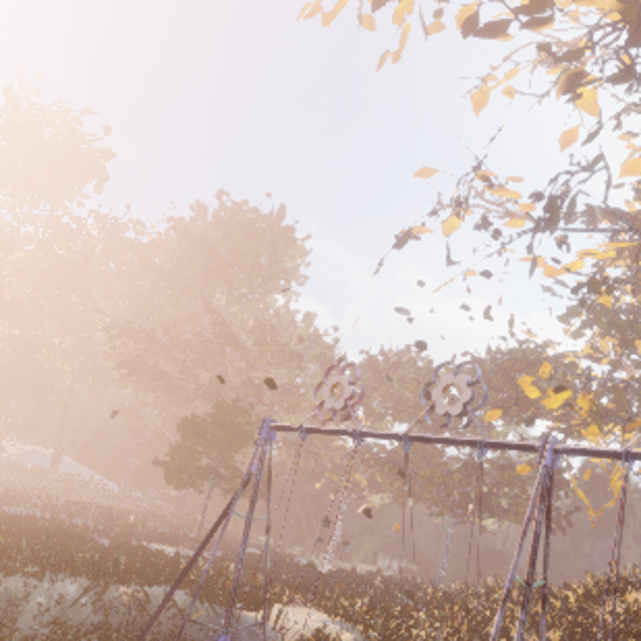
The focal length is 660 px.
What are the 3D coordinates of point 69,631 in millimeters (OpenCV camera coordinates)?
(-6657, 8258, 16036)

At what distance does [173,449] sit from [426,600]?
56.7ft

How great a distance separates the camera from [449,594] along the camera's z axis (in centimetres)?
2760

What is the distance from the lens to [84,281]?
6056 centimetres

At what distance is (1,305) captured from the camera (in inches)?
2300

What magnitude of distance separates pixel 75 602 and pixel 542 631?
13.4m

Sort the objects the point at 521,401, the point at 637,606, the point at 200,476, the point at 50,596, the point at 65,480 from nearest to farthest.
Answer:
1. the point at 50,596
2. the point at 637,606
3. the point at 200,476
4. the point at 521,401
5. the point at 65,480

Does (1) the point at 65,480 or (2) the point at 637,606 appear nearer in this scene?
(2) the point at 637,606

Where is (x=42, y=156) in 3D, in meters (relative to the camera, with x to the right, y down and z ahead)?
(-26.18, -14.59, 64.42)

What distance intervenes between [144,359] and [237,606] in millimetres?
33079

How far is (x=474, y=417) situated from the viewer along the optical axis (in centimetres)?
1030

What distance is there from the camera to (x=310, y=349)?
55913mm

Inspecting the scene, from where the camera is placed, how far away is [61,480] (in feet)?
239

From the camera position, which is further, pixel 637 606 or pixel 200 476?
pixel 200 476

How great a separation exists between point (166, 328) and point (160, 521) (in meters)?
14.8

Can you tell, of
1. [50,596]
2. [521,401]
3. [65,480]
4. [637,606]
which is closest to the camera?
[50,596]

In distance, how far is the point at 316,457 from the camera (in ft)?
187

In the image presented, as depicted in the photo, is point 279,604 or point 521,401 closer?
point 279,604

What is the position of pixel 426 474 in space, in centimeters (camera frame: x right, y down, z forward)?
(743, 1120, 4632)

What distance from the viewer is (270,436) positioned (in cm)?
1341

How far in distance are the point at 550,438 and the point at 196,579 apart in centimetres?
1647

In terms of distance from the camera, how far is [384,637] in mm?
19690

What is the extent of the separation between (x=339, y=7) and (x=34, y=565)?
20.8 m
